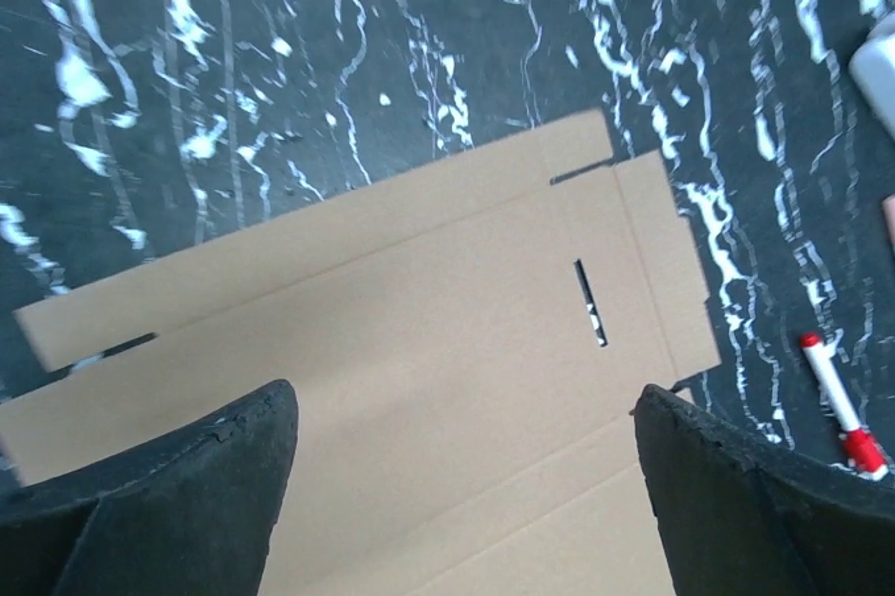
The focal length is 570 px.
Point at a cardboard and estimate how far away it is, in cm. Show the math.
Location: (465, 521)
Edges: (68, 376), (680, 372)
Apparent size = √((680 − 68)² + (376 − 372)²) = 612 px
Real size ≈ 29.7 cm
Depth = focal length × real size ÷ apparent size = 570 × 29.7 ÷ 612 = 27.7 cm
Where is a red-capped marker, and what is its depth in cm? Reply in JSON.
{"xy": [858, 442], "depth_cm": 36.5}
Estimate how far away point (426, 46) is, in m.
0.269
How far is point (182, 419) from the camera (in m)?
0.241
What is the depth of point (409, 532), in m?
0.278
